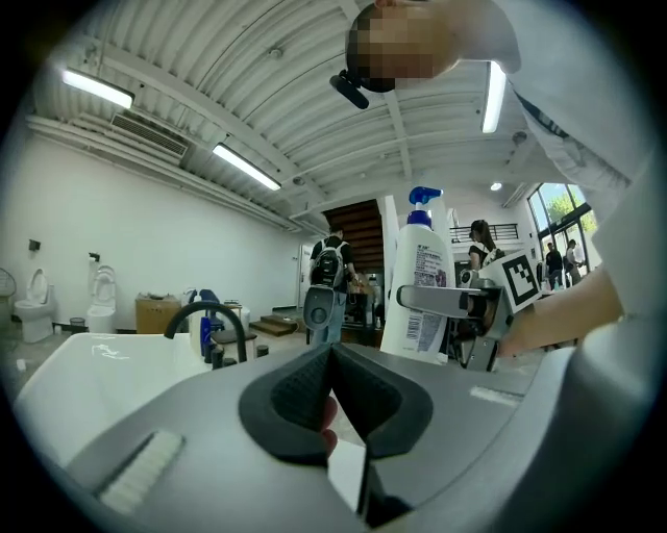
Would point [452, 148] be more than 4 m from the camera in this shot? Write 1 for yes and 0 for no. 0
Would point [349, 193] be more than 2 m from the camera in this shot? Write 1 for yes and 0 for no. 1
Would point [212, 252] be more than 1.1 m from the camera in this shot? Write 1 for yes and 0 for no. 1
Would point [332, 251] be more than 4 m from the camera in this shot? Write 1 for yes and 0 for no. 0
